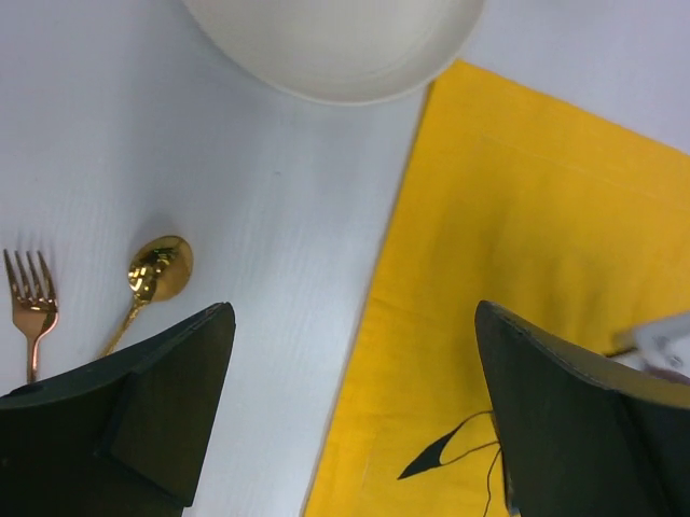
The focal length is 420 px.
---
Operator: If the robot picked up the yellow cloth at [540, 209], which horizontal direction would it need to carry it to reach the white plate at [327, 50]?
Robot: left
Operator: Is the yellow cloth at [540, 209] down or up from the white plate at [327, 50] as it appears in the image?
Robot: down
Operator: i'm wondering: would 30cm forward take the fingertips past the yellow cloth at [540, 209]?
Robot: Yep.
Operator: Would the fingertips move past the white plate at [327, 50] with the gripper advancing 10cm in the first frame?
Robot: Nope.
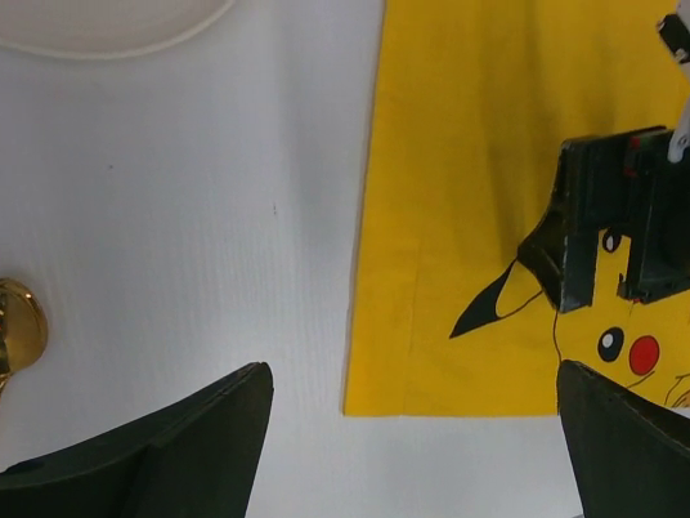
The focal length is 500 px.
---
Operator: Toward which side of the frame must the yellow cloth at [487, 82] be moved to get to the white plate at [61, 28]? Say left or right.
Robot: left
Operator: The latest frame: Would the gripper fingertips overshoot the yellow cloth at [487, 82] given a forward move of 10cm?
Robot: Nope.
